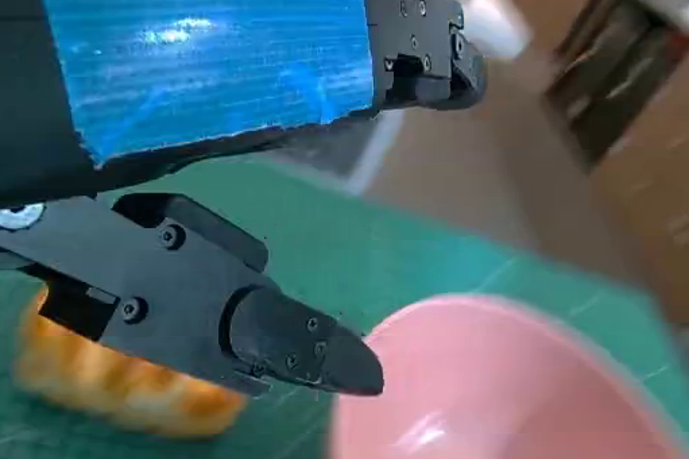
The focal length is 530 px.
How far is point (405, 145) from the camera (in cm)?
216.2
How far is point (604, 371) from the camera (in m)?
0.300
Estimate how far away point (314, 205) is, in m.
0.455
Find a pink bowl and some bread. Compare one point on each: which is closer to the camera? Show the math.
Pink bowl: at (519, 423), depth: about 32.0 cm
Bread: at (120, 384), depth: about 23.9 cm
Comparison: 23.9 < 32.0
Closer: bread
